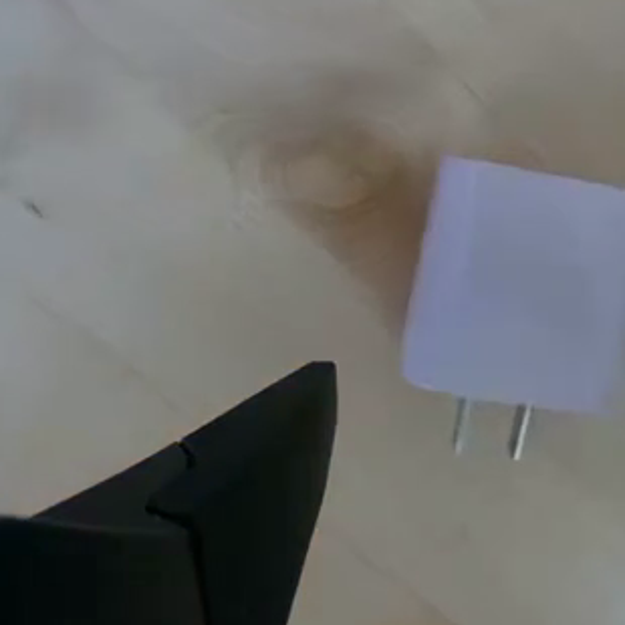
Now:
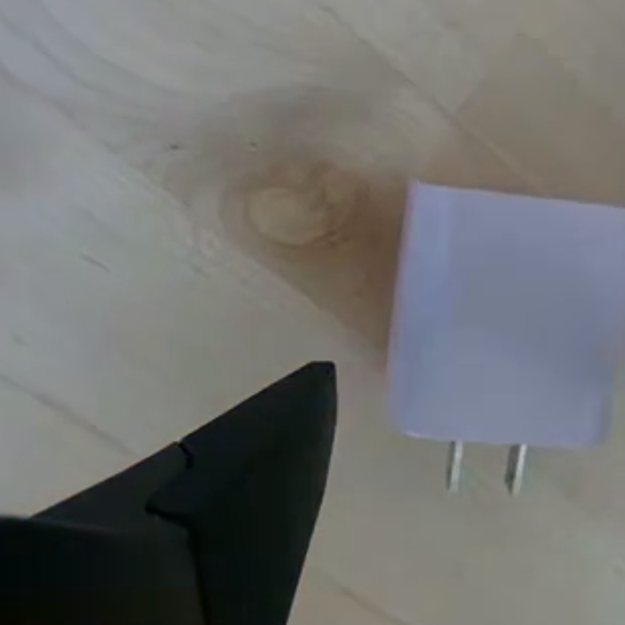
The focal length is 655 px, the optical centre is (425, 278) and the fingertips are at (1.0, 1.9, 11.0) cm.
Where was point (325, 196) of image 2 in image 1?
[362, 167]
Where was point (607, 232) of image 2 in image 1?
[620, 216]
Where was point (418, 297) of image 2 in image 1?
[440, 262]
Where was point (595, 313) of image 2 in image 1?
[604, 284]
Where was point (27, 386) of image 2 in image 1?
[72, 321]
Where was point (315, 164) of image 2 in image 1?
[354, 135]
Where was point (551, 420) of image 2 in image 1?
[556, 385]
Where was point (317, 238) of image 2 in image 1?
[351, 205]
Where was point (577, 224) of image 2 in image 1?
[592, 199]
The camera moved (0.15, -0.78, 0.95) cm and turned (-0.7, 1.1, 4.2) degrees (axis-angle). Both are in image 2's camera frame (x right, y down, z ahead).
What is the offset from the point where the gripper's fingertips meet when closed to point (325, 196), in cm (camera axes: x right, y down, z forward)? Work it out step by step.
Same point in image 1: (362, 167)
Lens distortion: small
Corrected for the turn = (362, 167) rotated by (0.7, -1.1, -4.2) degrees = (341, 164)
Parallax in y = 164 - 196 = -32 px
Pixels from centre = 164 - 278 = -114 px
Depth = (focal length * move down - pixels from centre * move ahead) / parallax = (655 * (-0.78) - (-114) * 0.95) / (-32) = (-510.9 - (-108.3)) / (-32) = -402.6 / (-32) = 12.6 cm
Right of the camera = (x - centre x) * depth / focal length = (325 - 425) * 12.6 / 655 = -1.9 cm
Down from the camera = (y - centre y) * depth / focal length = (196 - 278) * 12.6 / 655 = -1.6 cm
From the fingertips = (right, down, depth) - fingertips = (-1.9, -1.6, 12.6) - (1.0, 1.9, 11.0) = (-2.9, -3.5, 1.6) cm
Between the fingers? no
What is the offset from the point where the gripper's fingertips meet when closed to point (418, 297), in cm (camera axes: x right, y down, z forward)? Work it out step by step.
Same point in image 1: (440, 262)
Lens distortion: small
Corrected for the turn = (440, 262) rotated by (0.7, -1.1, -4.2) degrees = (426, 253)
Parallax in y = 253 - 297 = -44 px
Pixels from centre = 253 - 278 = -25 px
Depth = (focal length * move down - pixels from centre * move ahead) / parallax = (655 * (-0.78) - (-25) * 0.95) / (-44) = (-510.9 - (-23.75)) / (-44) = -487.15 / (-44) = 11.1 cm
Right of the camera = (x - centre x) * depth / focal length = (418 - 425) * 11.1 / 655 = -0.1 cm
Down from the camera = (y - centre y) * depth / focal length = (297 - 278) * 11.1 / 655 = 0.3 cm
From the fingertips = (right, down, depth) - fingertips = (-0.1, 0.3, 11.1) - (1.0, 1.9, 11.0) = (-1.1, -1.6, 0.1) cm
Between the fingers? maybe
